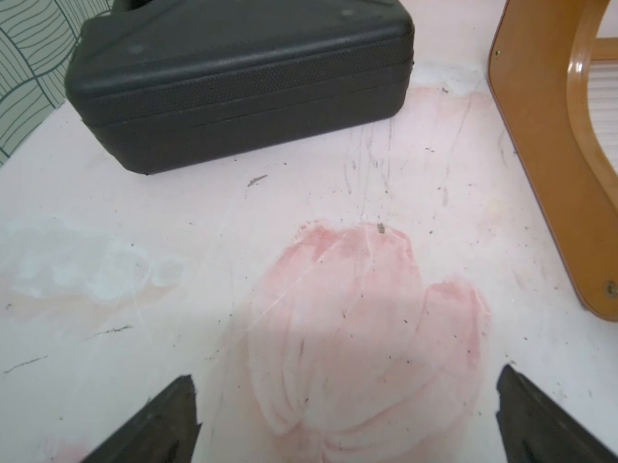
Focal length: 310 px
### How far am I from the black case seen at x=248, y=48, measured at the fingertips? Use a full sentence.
From the fingertips, the distance to the black case seen at x=248, y=48 comes to 15.7 cm.

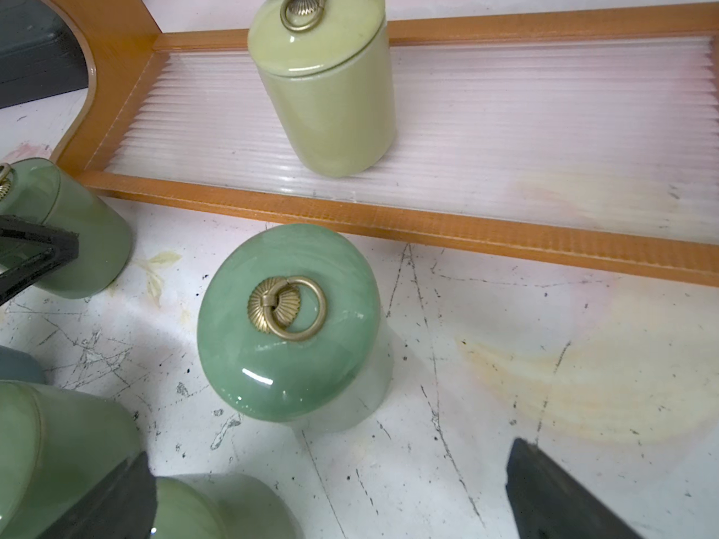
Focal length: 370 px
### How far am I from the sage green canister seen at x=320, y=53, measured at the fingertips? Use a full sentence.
From the fingertips, the distance to the sage green canister seen at x=320, y=53 comes to 17.4 cm.

